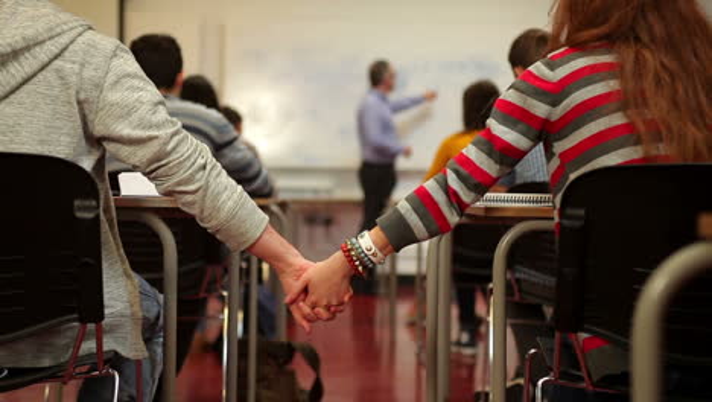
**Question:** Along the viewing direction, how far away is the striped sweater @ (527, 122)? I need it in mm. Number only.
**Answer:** 2889

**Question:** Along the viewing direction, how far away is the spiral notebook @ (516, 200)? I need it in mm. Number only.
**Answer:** 3380

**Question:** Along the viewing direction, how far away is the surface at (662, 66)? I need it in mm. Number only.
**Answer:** 2858

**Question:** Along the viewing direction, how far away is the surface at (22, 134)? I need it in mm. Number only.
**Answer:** 2869

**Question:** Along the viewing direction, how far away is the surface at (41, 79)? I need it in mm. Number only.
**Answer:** 2874

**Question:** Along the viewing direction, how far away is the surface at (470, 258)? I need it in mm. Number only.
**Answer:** 4768

